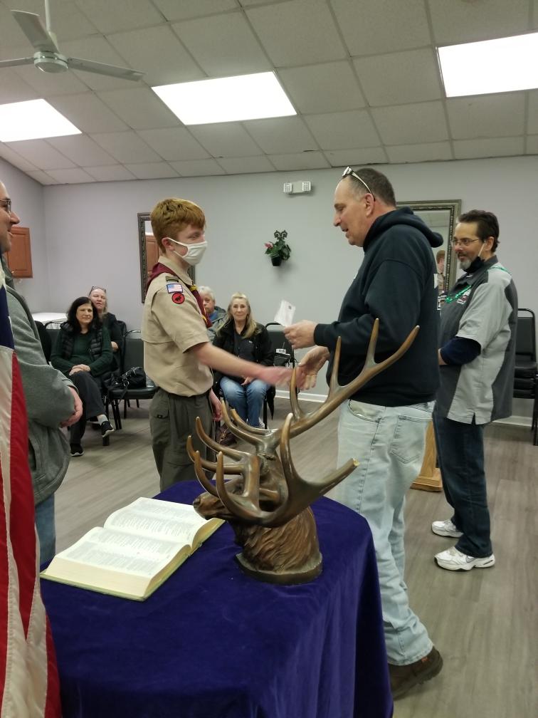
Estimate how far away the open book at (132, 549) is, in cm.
109.1
